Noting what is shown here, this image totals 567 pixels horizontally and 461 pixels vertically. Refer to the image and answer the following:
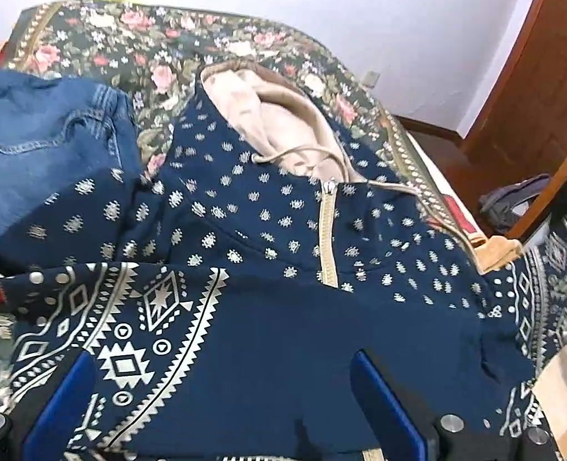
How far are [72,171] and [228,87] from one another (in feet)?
0.746

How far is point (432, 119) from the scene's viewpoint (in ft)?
6.567

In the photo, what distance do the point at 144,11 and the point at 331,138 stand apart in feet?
1.573

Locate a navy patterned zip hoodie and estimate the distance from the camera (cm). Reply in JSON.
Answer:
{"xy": [278, 256], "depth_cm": 26.8}

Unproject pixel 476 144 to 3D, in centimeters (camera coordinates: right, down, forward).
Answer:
(128.4, -57.3, 193.4)

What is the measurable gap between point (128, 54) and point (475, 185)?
1913 millimetres

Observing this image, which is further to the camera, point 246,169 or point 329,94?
point 329,94

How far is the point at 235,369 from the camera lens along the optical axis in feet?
0.659

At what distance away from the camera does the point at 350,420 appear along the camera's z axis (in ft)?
0.617

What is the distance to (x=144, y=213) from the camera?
21.1cm

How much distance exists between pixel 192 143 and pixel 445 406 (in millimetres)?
312

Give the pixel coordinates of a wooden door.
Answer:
(556, 67)

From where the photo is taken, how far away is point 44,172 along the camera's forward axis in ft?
0.683

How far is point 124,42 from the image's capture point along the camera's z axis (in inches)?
17.64

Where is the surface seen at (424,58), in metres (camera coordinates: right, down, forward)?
(0.822, -0.956, 1.618)

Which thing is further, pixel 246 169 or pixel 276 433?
pixel 246 169

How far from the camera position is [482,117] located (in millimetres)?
1861

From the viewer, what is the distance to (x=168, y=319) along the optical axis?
0.215 metres

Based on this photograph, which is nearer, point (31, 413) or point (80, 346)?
point (31, 413)
